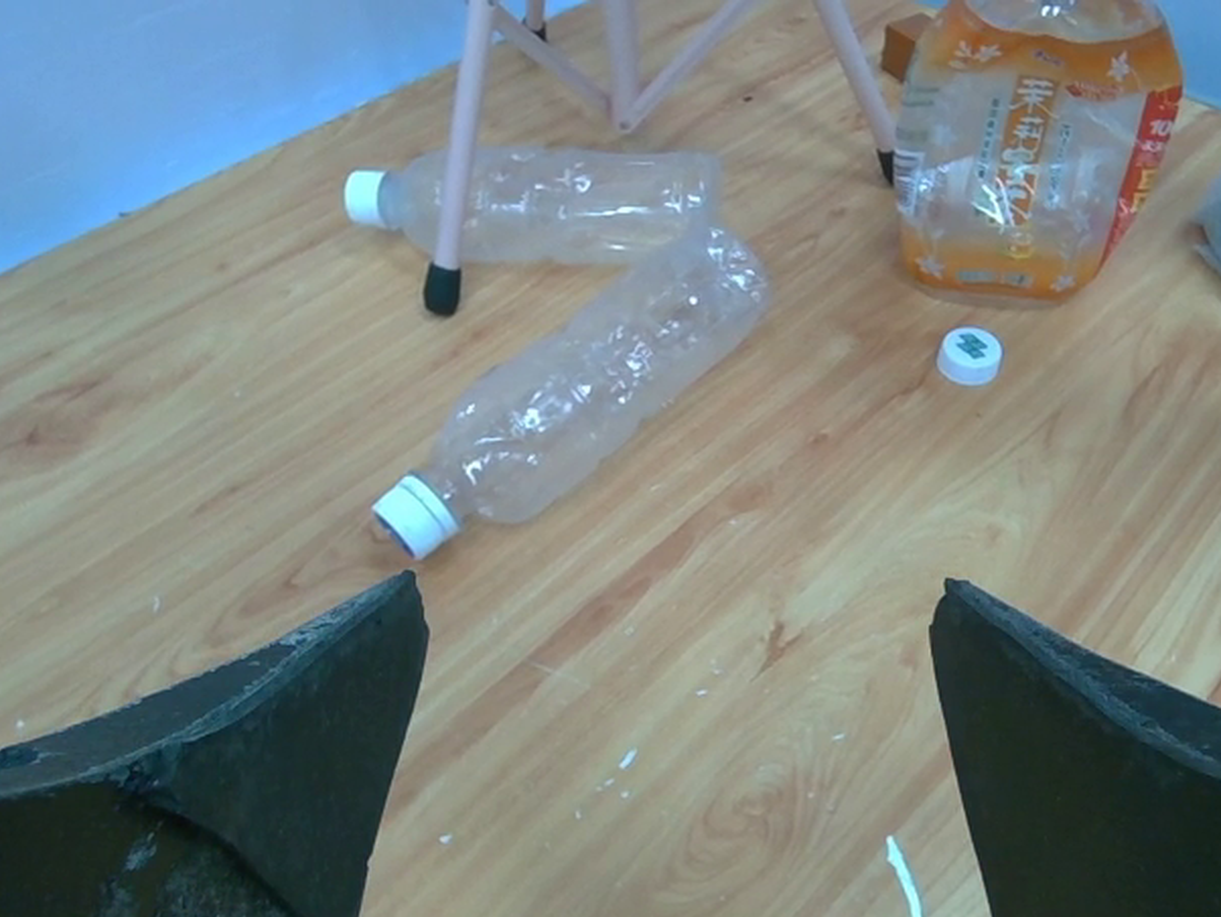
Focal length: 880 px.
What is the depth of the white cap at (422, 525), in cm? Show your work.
Real span: about 2.9 cm
Edge pixels: (393, 489), (439, 546)
Span in pixels = sqrt((439 - 393)^2 + (546 - 489)^2) = 73 px
Distance = focal length * real span / span in pixels = 880 * 2.9 / 73 = 35.0 cm
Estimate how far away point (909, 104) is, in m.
0.417
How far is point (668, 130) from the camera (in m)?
0.589
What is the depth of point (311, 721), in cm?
10.4
